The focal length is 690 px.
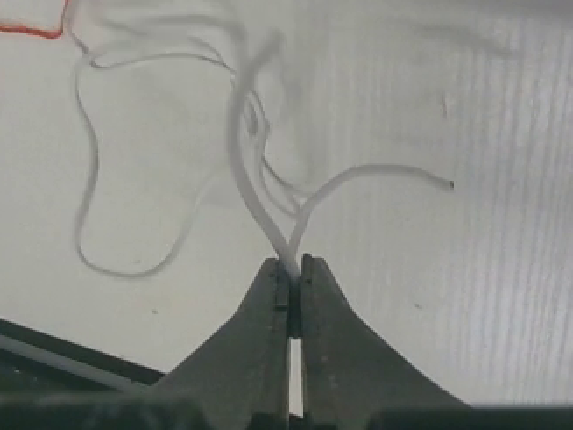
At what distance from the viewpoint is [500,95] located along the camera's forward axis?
0.207 m

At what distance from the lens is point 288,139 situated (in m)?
0.250

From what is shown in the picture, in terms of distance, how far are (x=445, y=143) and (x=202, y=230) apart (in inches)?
4.56

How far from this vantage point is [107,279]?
1.105ft

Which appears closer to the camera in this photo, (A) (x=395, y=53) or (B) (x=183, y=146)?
(A) (x=395, y=53)

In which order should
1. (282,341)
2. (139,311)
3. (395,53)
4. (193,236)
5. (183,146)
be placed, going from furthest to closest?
(139,311) > (193,236) > (183,146) > (395,53) > (282,341)

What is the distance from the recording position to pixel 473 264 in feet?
0.795

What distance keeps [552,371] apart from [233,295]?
134 mm

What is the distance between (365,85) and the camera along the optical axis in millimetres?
226

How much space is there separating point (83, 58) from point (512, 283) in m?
0.185

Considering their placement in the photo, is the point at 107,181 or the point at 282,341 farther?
the point at 107,181

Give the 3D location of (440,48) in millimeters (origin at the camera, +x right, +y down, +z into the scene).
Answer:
(48, -51, 208)

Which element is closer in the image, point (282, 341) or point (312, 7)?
point (282, 341)

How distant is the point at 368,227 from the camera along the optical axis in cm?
25.4

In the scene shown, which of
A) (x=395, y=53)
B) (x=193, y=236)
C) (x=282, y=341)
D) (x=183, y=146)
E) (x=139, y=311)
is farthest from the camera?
(x=139, y=311)

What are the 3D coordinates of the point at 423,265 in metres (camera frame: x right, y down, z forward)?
(0.050, 0.019, 0.252)

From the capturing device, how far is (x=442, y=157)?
22.6cm

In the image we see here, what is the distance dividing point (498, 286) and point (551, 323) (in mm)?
22

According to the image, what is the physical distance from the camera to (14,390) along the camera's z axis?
43.2cm

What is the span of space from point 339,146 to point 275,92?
0.030 m

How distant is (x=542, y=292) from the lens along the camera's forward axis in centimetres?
23.6

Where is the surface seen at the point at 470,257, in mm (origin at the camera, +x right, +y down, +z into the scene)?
(65, 15, 241)
